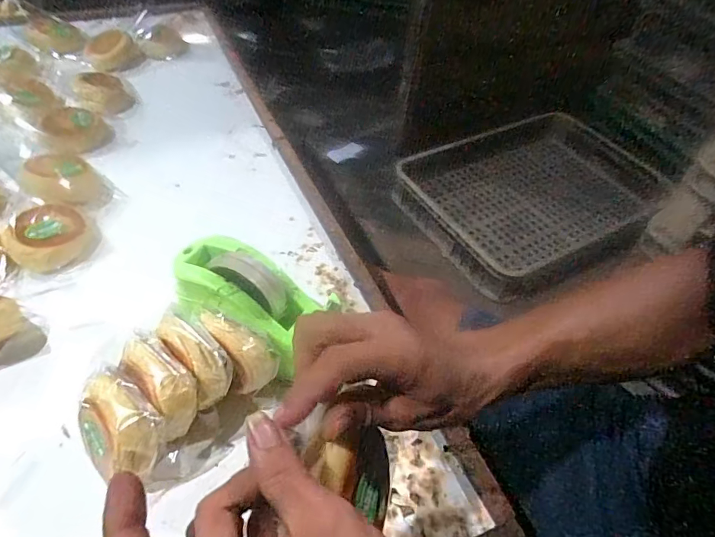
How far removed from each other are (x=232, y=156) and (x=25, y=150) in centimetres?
29.8

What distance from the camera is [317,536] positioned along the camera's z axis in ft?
0.596

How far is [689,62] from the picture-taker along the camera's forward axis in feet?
3.269

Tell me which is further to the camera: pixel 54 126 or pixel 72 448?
pixel 54 126

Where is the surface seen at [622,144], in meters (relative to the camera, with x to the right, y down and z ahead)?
(0.679, -0.317, 1.166)

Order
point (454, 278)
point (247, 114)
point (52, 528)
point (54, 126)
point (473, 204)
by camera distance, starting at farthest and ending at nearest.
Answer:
1. point (473, 204)
2. point (454, 278)
3. point (247, 114)
4. point (54, 126)
5. point (52, 528)

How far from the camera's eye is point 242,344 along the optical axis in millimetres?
427

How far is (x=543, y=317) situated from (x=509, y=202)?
2.832 ft

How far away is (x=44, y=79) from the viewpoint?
799mm

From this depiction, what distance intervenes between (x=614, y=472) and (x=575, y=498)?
42 millimetres

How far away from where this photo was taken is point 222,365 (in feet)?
1.356

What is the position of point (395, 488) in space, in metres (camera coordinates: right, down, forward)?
(0.035, 0.204, 0.423)

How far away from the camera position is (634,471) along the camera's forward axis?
40.3 centimetres

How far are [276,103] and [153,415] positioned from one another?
114.9cm

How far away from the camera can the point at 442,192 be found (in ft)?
3.746

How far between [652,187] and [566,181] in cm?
19.3

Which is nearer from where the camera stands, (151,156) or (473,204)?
(151,156)

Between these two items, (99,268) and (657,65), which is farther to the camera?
(657,65)

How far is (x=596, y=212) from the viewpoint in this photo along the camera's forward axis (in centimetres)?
112.1

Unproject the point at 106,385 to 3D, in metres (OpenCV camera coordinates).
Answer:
(-0.212, 0.099, 0.386)

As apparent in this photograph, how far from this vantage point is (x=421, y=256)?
3.285 ft

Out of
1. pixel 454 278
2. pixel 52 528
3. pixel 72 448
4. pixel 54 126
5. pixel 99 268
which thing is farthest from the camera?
pixel 454 278

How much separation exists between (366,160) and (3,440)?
950 mm
